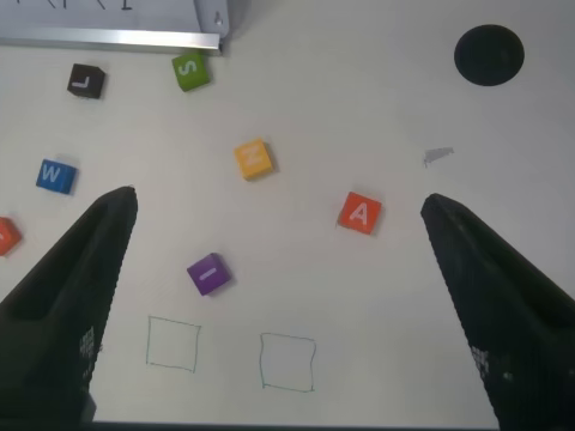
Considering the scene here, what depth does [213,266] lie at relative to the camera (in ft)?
1.157

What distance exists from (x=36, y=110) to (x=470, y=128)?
0.441 metres

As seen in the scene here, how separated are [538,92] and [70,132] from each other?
0.456 m

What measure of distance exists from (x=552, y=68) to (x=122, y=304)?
457 millimetres

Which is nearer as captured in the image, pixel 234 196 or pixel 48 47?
pixel 234 196

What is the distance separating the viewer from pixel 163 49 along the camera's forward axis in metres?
0.386

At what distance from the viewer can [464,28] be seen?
38.1 centimetres

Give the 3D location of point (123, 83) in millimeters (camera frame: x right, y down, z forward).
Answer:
(-172, -140, 395)

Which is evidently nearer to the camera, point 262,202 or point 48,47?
point 262,202

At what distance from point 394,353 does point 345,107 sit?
0.757ft

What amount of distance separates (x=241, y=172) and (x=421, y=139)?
0.558 feet

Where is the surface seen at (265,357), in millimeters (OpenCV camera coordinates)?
(-21, 131, 357)

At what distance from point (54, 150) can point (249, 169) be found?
0.711 feet

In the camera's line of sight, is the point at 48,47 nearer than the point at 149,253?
No

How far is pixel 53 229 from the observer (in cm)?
38.2

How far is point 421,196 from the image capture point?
367mm

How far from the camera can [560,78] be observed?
0.372 metres

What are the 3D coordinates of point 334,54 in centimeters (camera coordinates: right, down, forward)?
(4.5, -15.7, 38.5)

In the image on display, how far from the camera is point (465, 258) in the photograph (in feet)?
0.332

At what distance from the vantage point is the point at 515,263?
9.1 cm

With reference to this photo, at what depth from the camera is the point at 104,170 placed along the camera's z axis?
38.6cm
